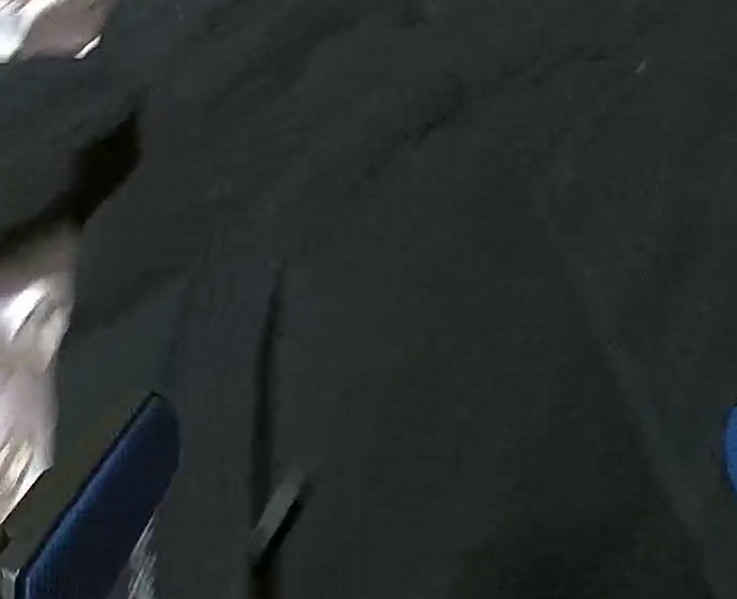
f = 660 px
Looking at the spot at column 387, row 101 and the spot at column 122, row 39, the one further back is the spot at column 122, row 39.
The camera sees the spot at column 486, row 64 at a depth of 36.5 cm.
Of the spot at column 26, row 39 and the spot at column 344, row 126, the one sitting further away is the spot at column 26, row 39.
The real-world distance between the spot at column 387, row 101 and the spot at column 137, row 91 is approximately 17.0 cm.
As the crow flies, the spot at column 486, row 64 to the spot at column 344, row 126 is 9.3 cm.
